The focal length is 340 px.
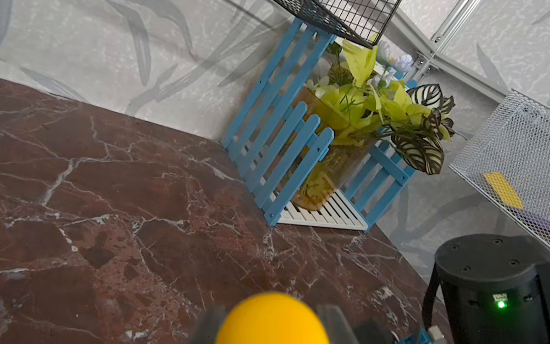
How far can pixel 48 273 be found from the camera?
284 mm

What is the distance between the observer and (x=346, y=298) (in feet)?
1.69

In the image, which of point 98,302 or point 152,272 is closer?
point 98,302

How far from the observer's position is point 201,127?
668 mm

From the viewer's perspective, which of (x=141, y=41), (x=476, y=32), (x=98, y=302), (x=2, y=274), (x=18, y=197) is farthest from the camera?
(x=476, y=32)

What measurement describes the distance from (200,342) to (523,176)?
798 millimetres

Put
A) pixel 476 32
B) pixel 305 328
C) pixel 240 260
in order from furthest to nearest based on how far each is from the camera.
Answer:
pixel 476 32 > pixel 240 260 > pixel 305 328

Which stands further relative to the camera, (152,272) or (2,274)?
(152,272)

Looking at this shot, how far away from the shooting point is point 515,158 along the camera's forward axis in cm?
70.5

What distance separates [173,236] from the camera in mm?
398

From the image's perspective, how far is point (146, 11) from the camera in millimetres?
494

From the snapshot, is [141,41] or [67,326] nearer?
[67,326]

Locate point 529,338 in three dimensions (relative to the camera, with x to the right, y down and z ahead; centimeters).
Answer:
(14.5, 8.8, 20.7)

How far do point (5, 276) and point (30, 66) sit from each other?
0.33 m

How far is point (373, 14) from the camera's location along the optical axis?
0.68 meters

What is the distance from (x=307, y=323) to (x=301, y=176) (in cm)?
43.7

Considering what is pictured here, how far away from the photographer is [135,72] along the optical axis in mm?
541

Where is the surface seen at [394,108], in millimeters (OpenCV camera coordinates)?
(179, -91, 503)

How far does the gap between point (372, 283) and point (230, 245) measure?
27.8cm

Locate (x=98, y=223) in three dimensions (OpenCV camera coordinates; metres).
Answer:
(-0.180, 0.048, 0.349)

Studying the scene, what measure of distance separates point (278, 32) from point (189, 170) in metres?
0.30

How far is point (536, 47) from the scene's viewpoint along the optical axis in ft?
2.32

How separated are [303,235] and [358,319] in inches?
5.57
